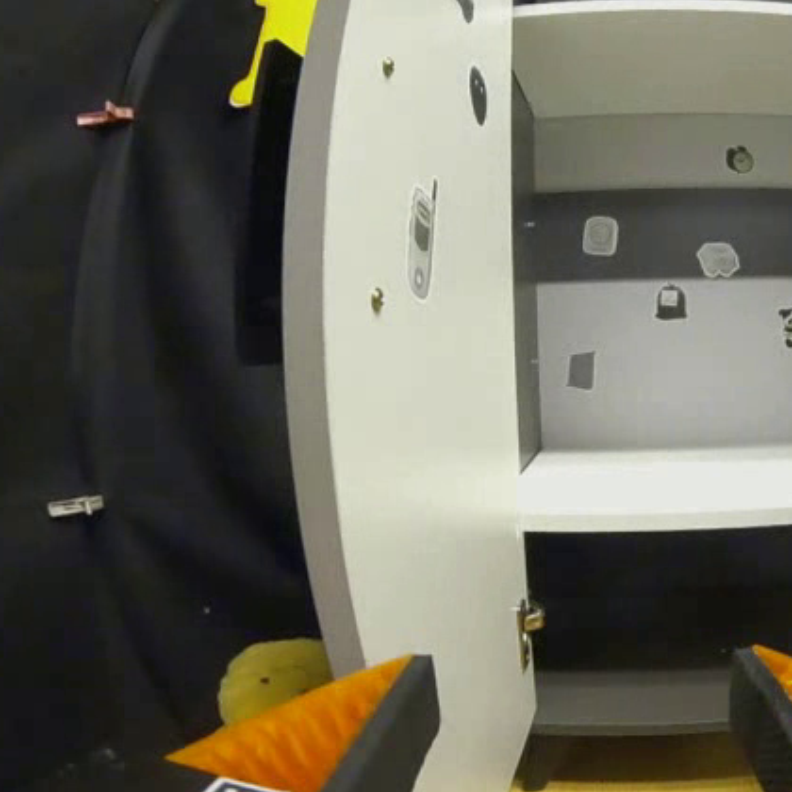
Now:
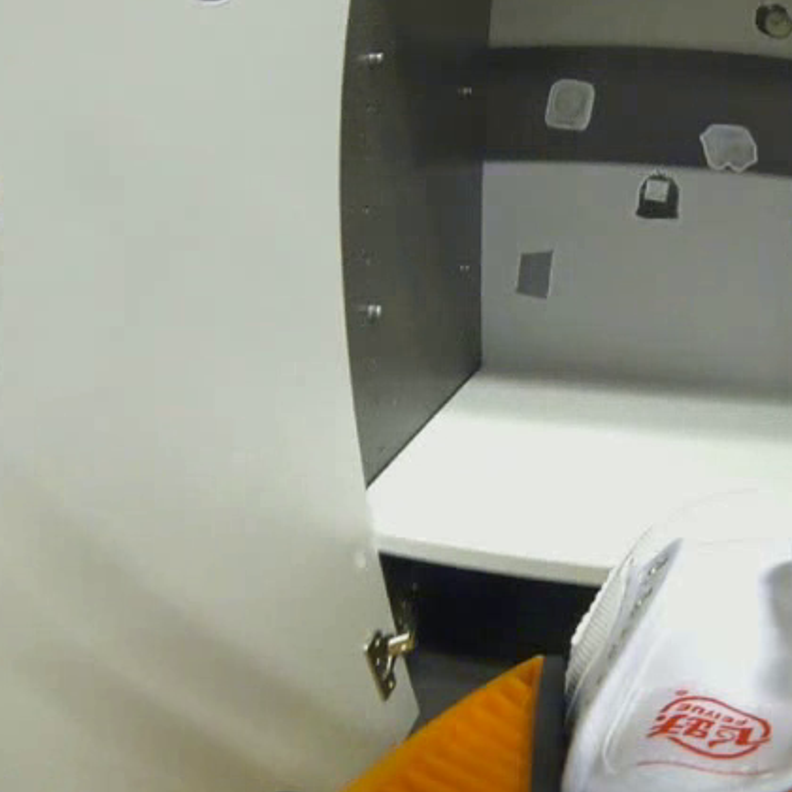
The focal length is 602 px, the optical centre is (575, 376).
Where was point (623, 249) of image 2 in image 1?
[647, 345]
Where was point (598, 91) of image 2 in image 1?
[620, 224]
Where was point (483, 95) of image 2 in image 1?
[539, 229]
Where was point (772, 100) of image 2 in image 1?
[745, 220]
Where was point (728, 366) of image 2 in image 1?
[737, 426]
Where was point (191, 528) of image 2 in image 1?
[459, 442]
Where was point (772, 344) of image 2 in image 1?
[767, 404]
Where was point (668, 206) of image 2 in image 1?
[678, 309]
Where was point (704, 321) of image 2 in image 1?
[714, 392]
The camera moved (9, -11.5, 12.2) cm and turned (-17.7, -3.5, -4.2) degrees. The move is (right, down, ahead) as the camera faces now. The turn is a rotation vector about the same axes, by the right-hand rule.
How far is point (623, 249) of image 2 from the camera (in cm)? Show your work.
Same point in image 1: (647, 345)
Lens distortion: too large to triangulate
Depth by eye ≈ 49.8 cm
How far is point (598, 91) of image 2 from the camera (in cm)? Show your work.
Same point in image 1: (620, 224)
Lens distortion: too large to triangulate
Depth by eye ≈ 44.4 cm
